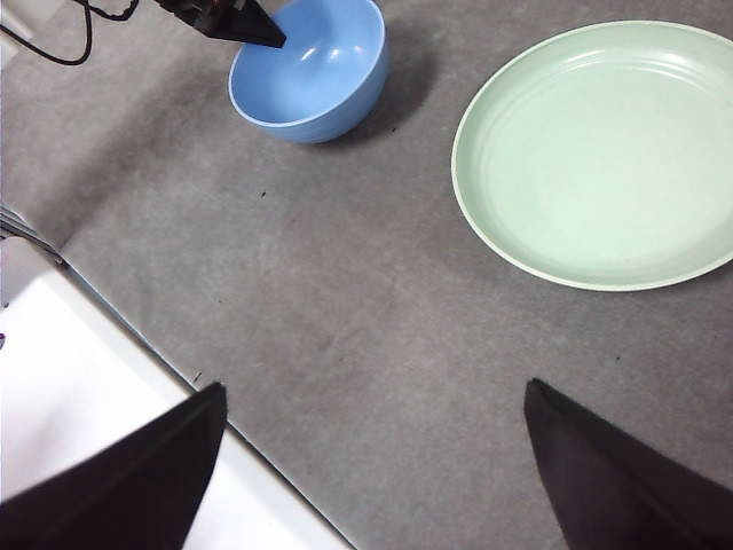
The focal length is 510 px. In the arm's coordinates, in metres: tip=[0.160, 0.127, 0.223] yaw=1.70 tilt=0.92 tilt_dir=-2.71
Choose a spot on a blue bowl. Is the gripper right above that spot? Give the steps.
Blue bowl: at (307, 69)
Spot straight below the gripper: (503, 485)
Error right in the picture: about -0.130 m
Error up in the picture: about 0.351 m
Picture right, in the arm's axes = (cos(yaw), sin(yaw)) = (cos(1.70), sin(1.70)) = (-0.129, 0.992)
Picture up, in the arm's axes = (-sin(yaw), cos(yaw)) = (-0.992, -0.129)
Move = error right * picture right + error up * picture up = -0.130 * (-0.129, 0.992) + 0.351 * (-0.992, -0.129) = (-0.331, -0.174) m
Target = tip + move = (0.160, 0.127) + (-0.331, -0.174) = (-0.171, -0.047) m
Length of the move = sqrt((-0.331)^2 + (-0.174)^2) = 0.374 m
Lined up (within 0.02 m)? 0.374 >= 0.02, so no
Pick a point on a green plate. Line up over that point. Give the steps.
Green plate: at (596, 150)
Spot straight below the gripper: (503, 485)
Error right in the picture: about 0.087 m
Error up in the picture: about 0.211 m
Picture right, in the arm's axes = (cos(yaw), sin(yaw)) = (cos(1.70), sin(1.70)) = (-0.129, 0.992)
Picture up, in the arm's axes = (-sin(yaw), cos(yaw)) = (-0.992, -0.129)
Move = error right * picture right + error up * picture up = 0.087 * (-0.129, 0.992) + 0.211 * (-0.992, -0.129) = (-0.221, 0.059) m
Target = tip + move = (0.160, 0.127) + (-0.221, 0.059) = (-0.061, 0.186) m
Length of the move = sqrt((-0.221)^2 + 0.059^2) = 0.229 m
Lined up before moving (within 0.02 m)? 0.229 >= 0.02, so no
